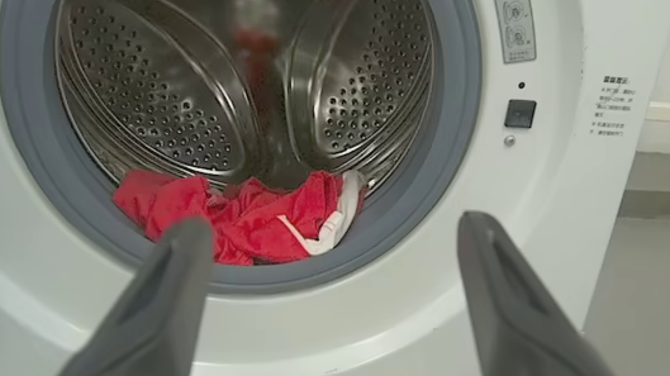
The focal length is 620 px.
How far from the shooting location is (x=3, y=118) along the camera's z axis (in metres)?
0.428

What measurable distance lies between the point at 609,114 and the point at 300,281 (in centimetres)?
27.4

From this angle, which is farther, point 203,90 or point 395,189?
point 203,90

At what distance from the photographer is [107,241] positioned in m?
0.471

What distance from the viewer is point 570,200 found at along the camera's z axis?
1.588ft

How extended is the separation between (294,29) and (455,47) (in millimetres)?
375

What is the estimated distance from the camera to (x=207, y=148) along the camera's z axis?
2.772 feet

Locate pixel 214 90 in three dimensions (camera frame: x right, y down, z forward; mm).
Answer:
(-155, -126, 806)

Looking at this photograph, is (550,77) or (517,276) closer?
(517,276)

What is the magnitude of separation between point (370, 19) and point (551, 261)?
1.321 feet

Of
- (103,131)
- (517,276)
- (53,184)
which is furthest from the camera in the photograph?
(103,131)

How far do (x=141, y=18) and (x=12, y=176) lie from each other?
0.377m

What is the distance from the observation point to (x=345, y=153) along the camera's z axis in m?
0.844

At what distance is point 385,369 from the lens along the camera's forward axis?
0.533 m

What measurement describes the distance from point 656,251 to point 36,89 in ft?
4.226

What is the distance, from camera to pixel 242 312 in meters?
0.514

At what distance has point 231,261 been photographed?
501 millimetres

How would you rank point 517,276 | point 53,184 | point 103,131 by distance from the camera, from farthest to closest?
point 103,131, point 53,184, point 517,276

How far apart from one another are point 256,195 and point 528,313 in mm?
517

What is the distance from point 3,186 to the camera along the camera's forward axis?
0.447 metres

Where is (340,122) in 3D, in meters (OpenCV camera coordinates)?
(0.009, -0.088, 0.828)

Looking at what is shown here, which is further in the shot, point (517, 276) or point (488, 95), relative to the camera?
point (488, 95)

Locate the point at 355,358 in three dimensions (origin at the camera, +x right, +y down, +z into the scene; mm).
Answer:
(18, 147, 530)
